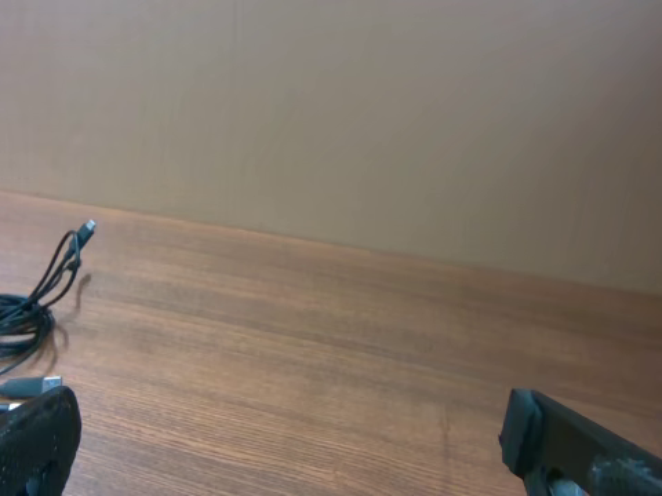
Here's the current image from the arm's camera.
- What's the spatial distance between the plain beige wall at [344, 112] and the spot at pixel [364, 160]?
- 2.7 in
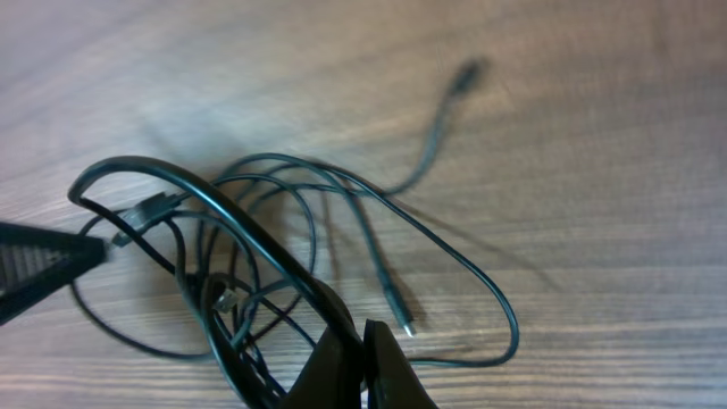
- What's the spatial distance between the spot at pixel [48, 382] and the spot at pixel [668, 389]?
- 17.4 in
